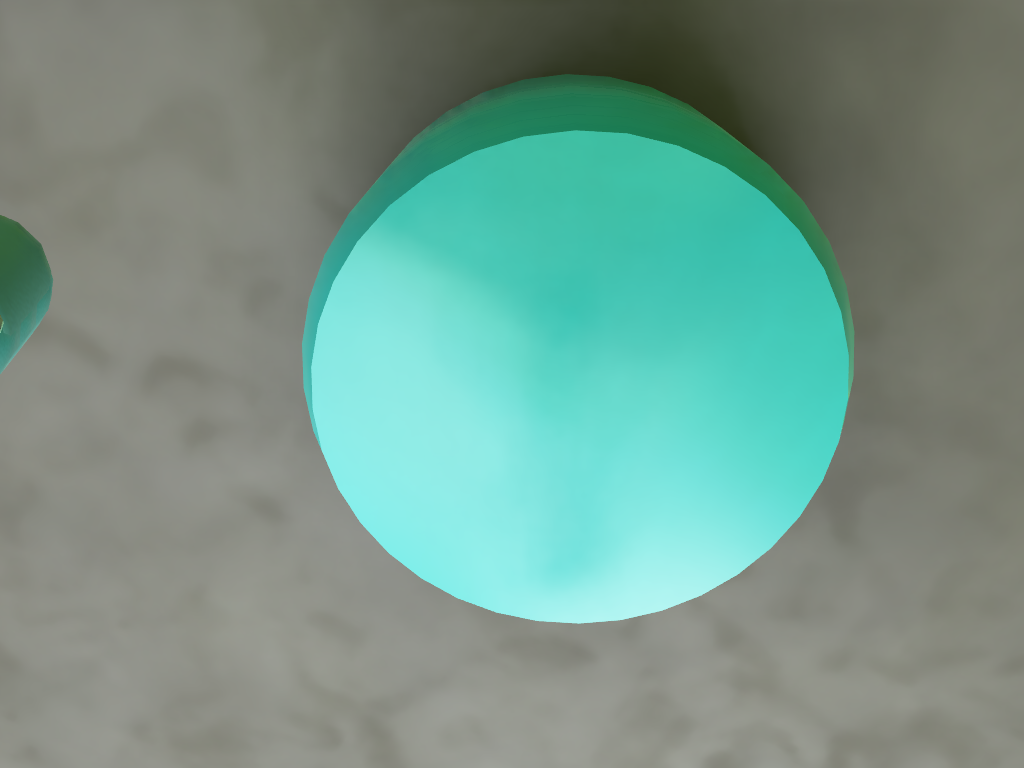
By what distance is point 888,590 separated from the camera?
253 mm

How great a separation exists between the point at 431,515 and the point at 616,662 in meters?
0.114

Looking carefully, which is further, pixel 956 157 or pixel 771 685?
pixel 771 685

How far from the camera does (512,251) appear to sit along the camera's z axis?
15.4 centimetres

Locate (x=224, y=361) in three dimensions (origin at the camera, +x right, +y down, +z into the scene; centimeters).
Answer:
(-7.1, -0.6, 23.2)

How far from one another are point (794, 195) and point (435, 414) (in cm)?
7.3

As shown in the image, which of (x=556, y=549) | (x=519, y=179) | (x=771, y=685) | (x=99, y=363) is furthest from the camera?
(x=771, y=685)

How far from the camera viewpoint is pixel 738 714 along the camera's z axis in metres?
0.271

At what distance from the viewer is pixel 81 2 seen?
0.200 metres

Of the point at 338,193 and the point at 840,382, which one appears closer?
the point at 840,382

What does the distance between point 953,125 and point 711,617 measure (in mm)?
138

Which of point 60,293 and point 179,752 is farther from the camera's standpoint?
point 179,752

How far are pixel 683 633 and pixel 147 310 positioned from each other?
16.5 cm

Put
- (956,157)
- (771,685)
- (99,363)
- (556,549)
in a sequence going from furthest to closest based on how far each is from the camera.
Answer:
(771,685), (99,363), (956,157), (556,549)

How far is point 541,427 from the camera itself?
0.164 meters

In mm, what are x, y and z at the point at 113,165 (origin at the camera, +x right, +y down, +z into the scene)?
(-91, -50, 214)

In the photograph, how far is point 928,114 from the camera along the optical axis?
205 mm

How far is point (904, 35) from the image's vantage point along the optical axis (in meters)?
0.198

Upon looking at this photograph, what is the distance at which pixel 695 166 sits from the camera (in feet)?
0.495

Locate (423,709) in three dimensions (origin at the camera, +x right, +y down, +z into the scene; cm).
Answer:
(-2.6, 9.5, 27.3)

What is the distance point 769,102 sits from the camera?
8.05 inches

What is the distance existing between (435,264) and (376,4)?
7.6 cm

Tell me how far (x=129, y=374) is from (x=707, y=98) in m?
0.154
